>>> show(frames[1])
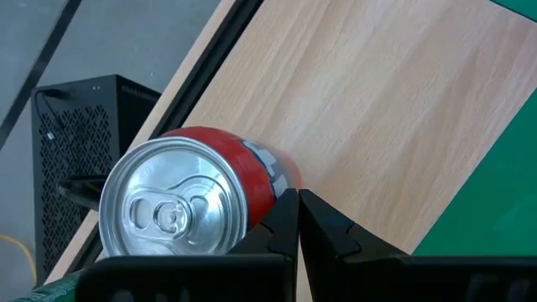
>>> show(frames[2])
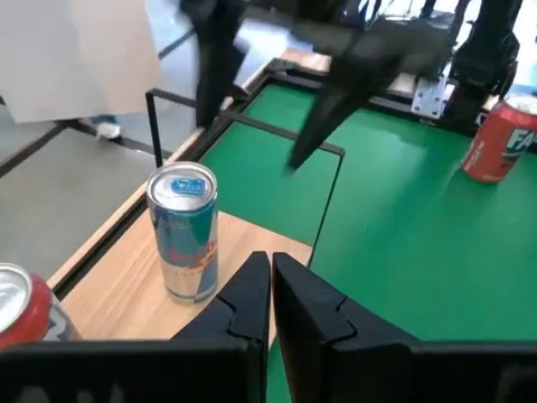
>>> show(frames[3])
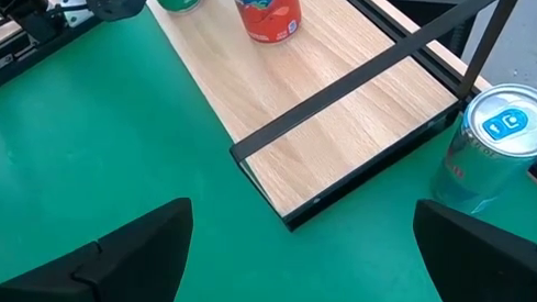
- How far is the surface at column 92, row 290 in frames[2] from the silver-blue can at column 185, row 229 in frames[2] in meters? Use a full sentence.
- The distance separating the surface at column 92, row 290 in frames[2] and the silver-blue can at column 185, row 229 in frames[2] is roughly 0.153 m.
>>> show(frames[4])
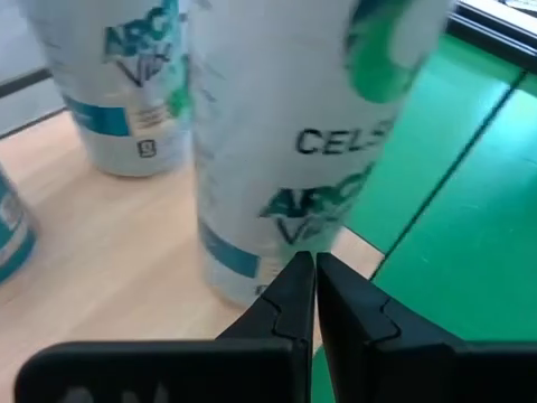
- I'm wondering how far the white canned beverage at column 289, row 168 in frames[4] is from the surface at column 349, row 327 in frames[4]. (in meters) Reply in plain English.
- Straight-line distance, the surface at column 349, row 327 in frames[4] to the white canned beverage at column 289, row 168 in frames[4]: 0.039 m.
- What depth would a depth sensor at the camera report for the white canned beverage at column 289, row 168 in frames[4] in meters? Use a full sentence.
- Looking through the camera, the white canned beverage at column 289, row 168 in frames[4] is about 0.088 m away.
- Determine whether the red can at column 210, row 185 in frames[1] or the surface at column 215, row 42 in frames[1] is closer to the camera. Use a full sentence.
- Depth-wise, of the red can at column 210, row 185 in frames[1] and the surface at column 215, row 42 in frames[1], the nearer is the red can at column 210, row 185 in frames[1].
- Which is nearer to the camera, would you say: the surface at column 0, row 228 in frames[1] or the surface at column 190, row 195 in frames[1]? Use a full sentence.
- Looking at the surface at column 0, row 228 in frames[1] and the surface at column 190, row 195 in frames[1], what sits nearer the lens is the surface at column 190, row 195 in frames[1].
